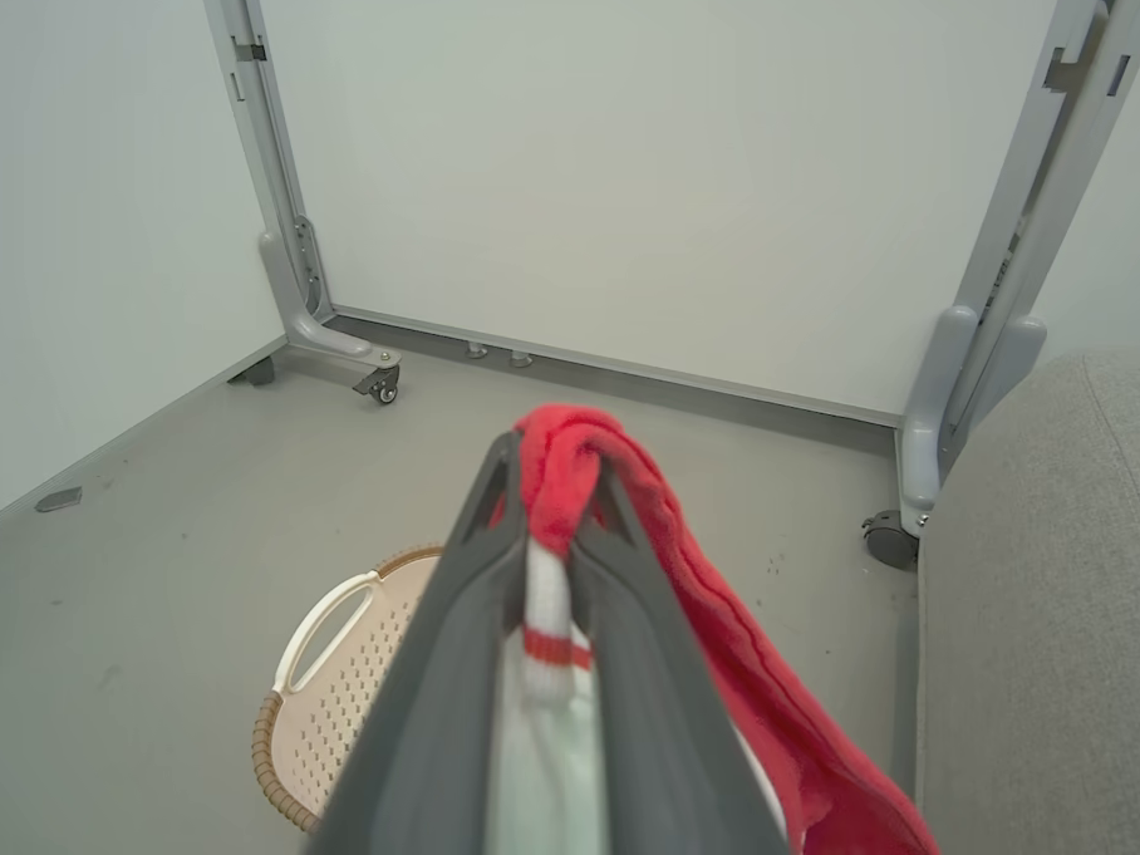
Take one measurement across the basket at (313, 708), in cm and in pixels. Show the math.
Real span ~ 18.3 cm
Endpoints: (270, 802), (380, 563)
Span in the image = sqrt((380 - 270)**2 + (802 - 563)**2) = 263 px
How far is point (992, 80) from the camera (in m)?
0.58
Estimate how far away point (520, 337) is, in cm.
98.9
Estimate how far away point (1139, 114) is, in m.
0.54
